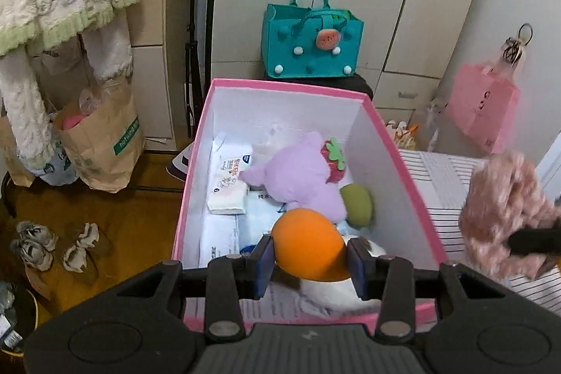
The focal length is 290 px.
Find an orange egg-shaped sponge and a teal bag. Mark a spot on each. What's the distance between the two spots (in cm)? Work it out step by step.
Orange egg-shaped sponge: pixel (310, 249), depth ≈ 14.5 cm
Teal bag: pixel (304, 43), depth ≈ 79.3 cm
Difference in the image plane ≈ 42.5 cm
Depth difference = 79.3 - 14.5 = 64.8 cm
Total distance = √(difference in the image plane² + depth difference²) = √(42.5² + 64.8²) = 77.5 cm
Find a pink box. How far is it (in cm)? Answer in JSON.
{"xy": [241, 108], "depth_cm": 36.4}
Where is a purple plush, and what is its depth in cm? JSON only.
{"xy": [295, 175], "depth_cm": 30.9}
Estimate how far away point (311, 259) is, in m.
0.144
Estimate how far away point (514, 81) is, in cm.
81.6
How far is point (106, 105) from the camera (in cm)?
75.4
